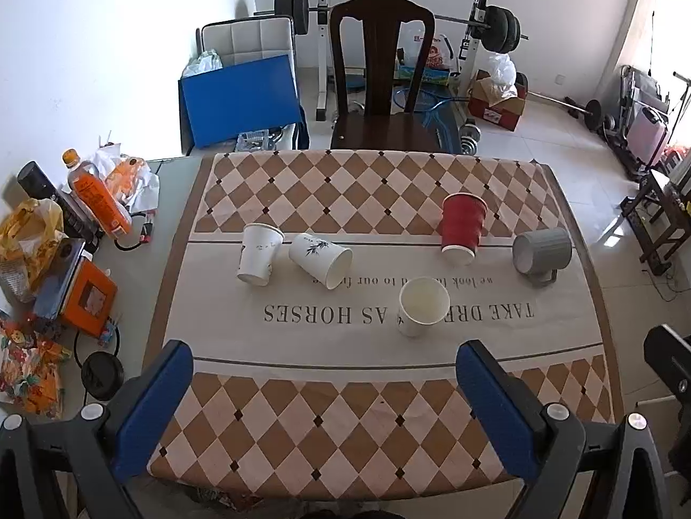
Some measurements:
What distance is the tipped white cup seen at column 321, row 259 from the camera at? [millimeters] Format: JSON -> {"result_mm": 509}
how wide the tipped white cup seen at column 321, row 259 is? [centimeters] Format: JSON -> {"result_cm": 6.3}
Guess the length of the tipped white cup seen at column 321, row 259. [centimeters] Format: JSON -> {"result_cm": 10.3}
